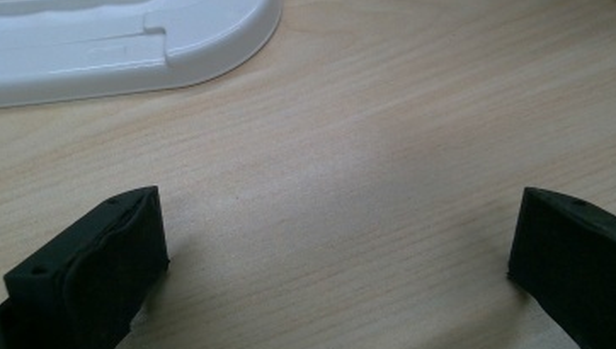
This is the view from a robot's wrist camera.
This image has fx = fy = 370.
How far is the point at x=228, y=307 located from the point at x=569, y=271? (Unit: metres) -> 0.078
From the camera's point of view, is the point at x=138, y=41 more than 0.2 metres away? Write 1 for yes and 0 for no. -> 0
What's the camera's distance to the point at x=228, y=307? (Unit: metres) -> 0.097
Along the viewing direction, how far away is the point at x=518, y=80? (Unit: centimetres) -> 13.0
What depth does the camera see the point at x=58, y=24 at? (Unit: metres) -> 0.134
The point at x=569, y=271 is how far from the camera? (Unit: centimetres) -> 7.3
